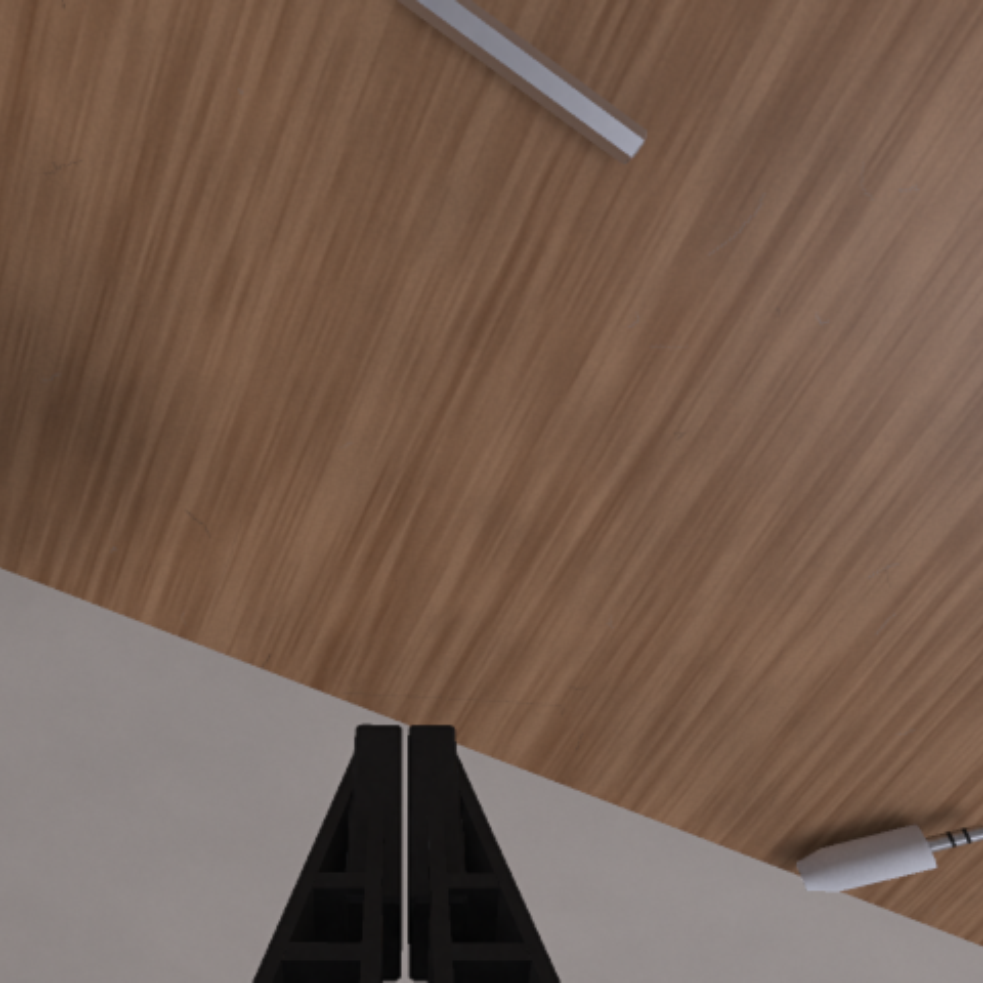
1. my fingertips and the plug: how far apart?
15.3 cm
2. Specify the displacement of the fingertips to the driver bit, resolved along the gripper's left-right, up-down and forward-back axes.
2.2 cm right; 8.6 cm up; 6.8 cm forward
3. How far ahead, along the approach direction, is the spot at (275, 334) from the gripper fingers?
7.6 cm
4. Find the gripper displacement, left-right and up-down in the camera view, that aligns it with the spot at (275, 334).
2.5 cm left; 4.0 cm up
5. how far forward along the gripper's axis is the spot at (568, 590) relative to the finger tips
7.0 cm
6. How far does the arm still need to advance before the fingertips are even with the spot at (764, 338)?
7.0 cm
